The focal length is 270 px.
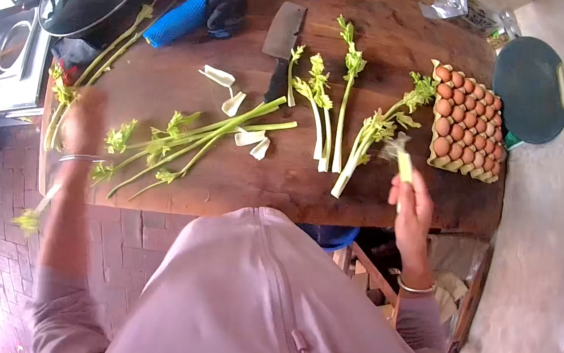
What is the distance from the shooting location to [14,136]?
1.10 metres

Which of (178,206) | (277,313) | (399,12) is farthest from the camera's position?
(399,12)

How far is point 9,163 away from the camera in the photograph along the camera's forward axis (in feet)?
3.63

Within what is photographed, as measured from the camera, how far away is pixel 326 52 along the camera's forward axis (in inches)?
23.62

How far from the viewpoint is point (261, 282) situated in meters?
0.27

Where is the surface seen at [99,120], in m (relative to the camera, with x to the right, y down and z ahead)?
(-0.420, -0.136, 0.526)

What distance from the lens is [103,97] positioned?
0.53m

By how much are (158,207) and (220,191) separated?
0.15m

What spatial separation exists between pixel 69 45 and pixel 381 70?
0.82 metres

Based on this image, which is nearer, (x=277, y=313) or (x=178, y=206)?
(x=277, y=313)

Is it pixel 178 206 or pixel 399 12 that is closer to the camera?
pixel 178 206

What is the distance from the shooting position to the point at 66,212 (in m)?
0.24

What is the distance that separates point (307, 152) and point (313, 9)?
0.38 meters

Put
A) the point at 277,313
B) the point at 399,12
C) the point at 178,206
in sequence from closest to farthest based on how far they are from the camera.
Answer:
the point at 277,313 → the point at 178,206 → the point at 399,12

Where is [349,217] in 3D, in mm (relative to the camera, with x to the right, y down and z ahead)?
(157, 94, 621)

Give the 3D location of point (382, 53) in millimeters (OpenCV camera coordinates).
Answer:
(270, -318, 632)

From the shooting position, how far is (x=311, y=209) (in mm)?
603

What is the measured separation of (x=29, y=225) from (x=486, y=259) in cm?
128.9

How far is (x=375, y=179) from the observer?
624 millimetres

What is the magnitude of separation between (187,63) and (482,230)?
101.2 centimetres

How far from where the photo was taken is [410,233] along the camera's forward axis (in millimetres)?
324

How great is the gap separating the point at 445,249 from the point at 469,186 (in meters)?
0.21
